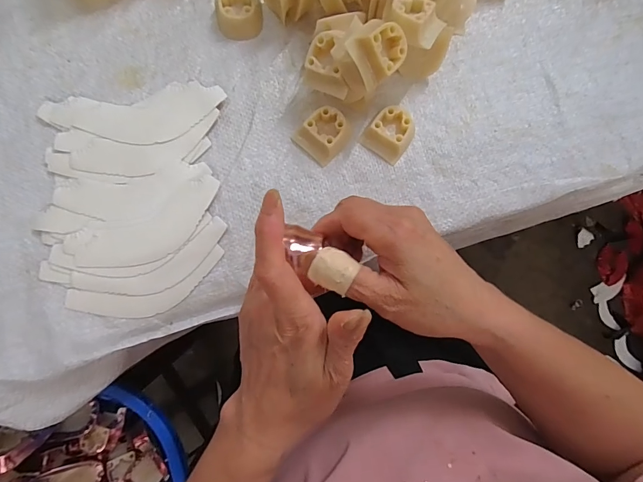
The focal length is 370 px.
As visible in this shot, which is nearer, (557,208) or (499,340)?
(499,340)

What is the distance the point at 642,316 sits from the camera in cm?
100.0

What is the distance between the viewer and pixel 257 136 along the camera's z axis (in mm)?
318

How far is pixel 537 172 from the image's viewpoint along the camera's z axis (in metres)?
0.323

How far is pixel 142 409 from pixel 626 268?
1245mm

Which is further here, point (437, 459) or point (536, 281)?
point (536, 281)

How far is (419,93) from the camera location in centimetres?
33.0

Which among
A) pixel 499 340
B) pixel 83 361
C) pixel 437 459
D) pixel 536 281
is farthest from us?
pixel 536 281

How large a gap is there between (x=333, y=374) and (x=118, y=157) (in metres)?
0.240

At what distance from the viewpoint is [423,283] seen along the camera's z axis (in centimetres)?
20.4

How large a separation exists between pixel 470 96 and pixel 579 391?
0.824ft

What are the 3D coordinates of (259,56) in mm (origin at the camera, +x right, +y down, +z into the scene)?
(-53, -160, 327)

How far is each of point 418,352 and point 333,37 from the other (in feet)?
0.942

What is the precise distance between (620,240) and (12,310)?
1.328 m

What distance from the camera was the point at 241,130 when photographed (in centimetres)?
31.8

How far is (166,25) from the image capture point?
328 millimetres

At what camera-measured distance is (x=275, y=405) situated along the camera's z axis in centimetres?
22.0

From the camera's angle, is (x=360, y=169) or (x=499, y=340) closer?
(x=499, y=340)

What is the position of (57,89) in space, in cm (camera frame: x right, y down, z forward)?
(-21.4, -12.4, 31.6)

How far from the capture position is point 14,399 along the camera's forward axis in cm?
29.2

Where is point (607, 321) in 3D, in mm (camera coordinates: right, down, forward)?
(828, 231, 1036)

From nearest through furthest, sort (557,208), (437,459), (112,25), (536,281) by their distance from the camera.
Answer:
(437,459) → (112,25) → (557,208) → (536,281)

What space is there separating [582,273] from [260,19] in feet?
3.666
